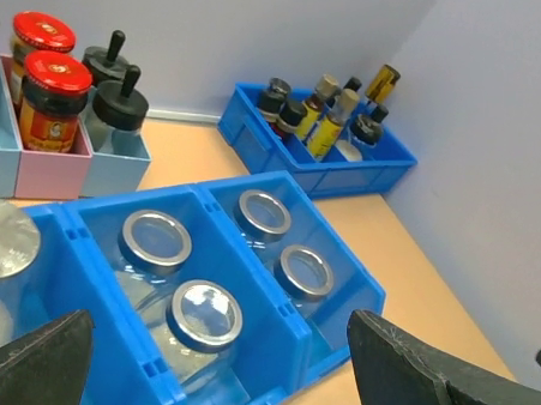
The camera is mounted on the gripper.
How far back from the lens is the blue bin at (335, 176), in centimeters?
The blue bin at (335, 176) lies at roughly 76.5 cm from the camera.
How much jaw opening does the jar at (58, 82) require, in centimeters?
A grasp on the jar at (58, 82) requires a jaw opening of about 6.0 cm.
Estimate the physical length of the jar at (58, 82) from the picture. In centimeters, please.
Judging from the image, the jar at (58, 82) is about 10.2 cm long.
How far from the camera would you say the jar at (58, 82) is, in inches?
Looking through the camera, the jar at (58, 82) is about 18.0 in away.
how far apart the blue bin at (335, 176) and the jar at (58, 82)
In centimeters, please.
The actual distance between the blue bin at (335, 176) and the jar at (58, 82) is close to 45.6 cm.
